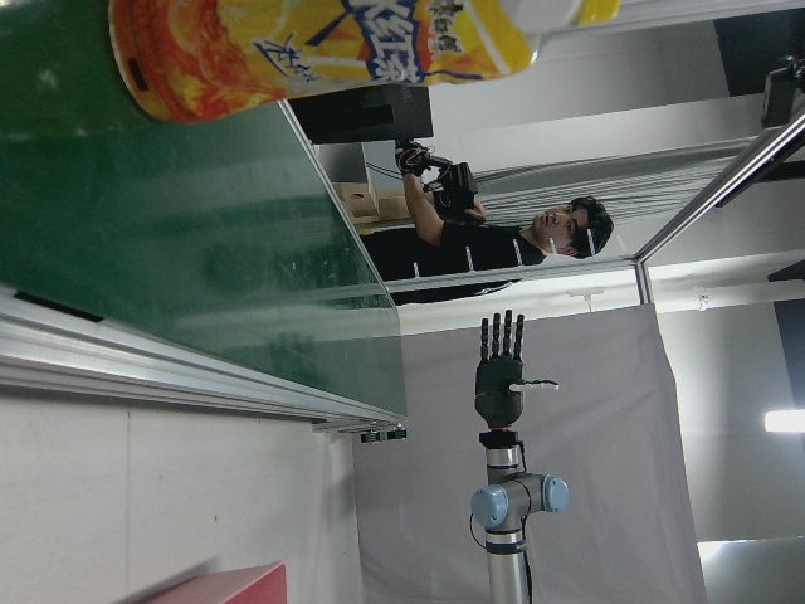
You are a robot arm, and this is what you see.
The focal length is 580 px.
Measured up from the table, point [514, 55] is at 0.170 m.
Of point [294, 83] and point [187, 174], point [294, 83] is higher.
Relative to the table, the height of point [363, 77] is 0.103 m.
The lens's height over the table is 0.133 m.
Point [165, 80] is 0.019 m above the table.
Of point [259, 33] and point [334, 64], point [259, 33] is lower.
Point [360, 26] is 0.105 m above the table.
